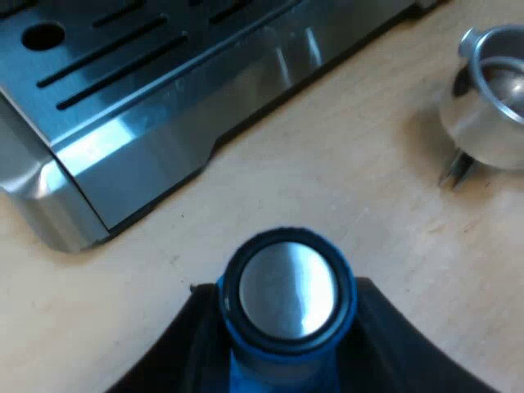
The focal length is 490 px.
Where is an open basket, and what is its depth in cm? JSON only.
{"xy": [492, 106], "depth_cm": 20.5}
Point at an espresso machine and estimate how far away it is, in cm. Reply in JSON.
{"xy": [163, 106], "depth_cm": 21.5}
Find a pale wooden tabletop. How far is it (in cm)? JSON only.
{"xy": [344, 188], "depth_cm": 26.2}
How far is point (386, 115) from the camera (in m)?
0.29
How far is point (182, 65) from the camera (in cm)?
22.2
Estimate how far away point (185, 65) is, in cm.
22.2
